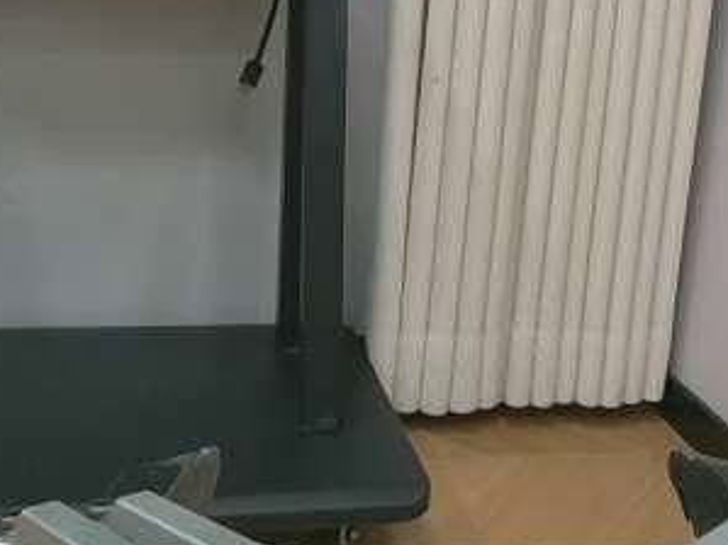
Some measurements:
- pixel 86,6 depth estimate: 1.101 meters
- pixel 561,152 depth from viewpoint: 1.088 meters
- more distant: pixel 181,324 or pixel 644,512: pixel 181,324
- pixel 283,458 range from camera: 0.906 meters
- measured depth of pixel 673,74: 1.076 meters
